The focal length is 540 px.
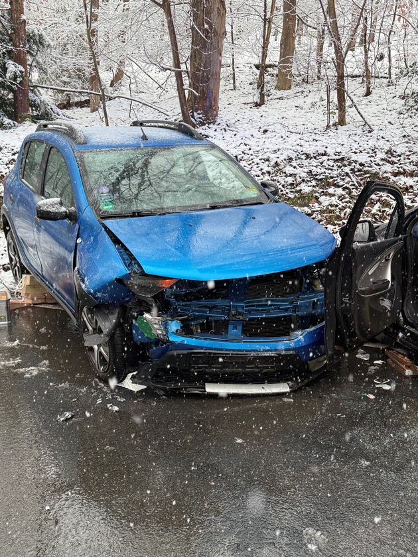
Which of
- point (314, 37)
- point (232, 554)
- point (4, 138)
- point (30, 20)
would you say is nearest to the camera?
point (232, 554)

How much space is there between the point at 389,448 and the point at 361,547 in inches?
38.1

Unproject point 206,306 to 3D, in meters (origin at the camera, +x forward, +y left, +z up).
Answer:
(3.90, 0.02, -0.20)

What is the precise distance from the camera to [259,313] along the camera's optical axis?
13.0 ft

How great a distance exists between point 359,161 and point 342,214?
2319mm

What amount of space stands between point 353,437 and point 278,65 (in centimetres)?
1842

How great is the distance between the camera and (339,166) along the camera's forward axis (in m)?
11.2

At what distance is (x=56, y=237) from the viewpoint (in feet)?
16.0

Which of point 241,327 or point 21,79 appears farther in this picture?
point 21,79

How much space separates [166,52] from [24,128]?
314 inches

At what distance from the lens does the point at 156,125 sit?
22.7 ft

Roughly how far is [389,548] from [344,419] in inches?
48.8

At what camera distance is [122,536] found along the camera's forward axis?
2764 mm

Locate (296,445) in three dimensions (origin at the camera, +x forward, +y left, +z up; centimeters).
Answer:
(354, -57, -109)

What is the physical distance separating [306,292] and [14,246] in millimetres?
4104

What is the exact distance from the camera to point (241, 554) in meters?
2.63

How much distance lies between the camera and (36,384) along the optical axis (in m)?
4.43

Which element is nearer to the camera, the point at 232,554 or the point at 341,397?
the point at 232,554

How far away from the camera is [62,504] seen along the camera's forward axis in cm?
301

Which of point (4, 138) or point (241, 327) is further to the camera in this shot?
point (4, 138)

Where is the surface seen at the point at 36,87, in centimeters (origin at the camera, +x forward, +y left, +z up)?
(1628, 520, 574)

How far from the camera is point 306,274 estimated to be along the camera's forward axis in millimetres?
4180

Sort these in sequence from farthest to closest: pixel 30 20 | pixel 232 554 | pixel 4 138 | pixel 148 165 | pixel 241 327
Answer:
pixel 30 20 → pixel 4 138 → pixel 148 165 → pixel 241 327 → pixel 232 554
